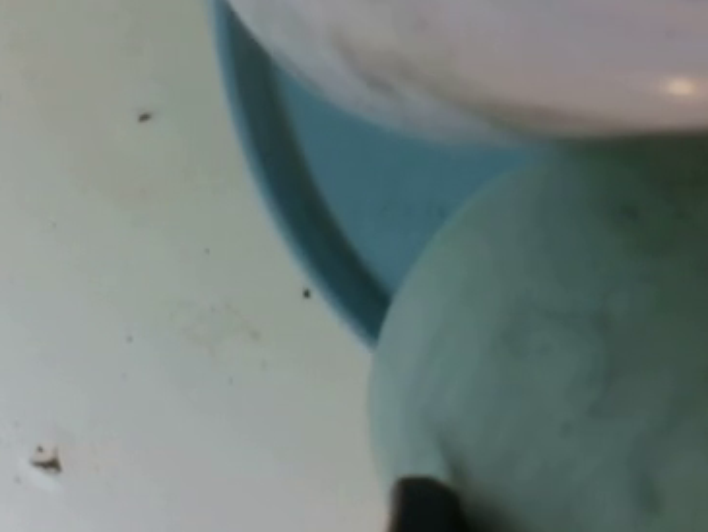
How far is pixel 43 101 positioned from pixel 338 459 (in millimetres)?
94

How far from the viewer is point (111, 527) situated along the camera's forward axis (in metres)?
0.25

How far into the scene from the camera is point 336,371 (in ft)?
0.78

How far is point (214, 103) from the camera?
0.23 m

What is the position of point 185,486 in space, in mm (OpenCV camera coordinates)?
(-36, 47, 247)

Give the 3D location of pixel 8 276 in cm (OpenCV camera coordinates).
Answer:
(-7.1, 0.2, 23.7)

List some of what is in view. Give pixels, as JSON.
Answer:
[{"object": "cup", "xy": [666, 422]}]

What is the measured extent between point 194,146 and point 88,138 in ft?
0.07

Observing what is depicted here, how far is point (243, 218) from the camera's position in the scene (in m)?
0.23

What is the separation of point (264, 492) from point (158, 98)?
8.5 cm

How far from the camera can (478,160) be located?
226 millimetres

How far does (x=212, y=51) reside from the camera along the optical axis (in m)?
0.22

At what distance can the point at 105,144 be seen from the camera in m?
0.23

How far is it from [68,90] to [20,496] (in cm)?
8.8

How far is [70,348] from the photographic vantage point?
0.790ft
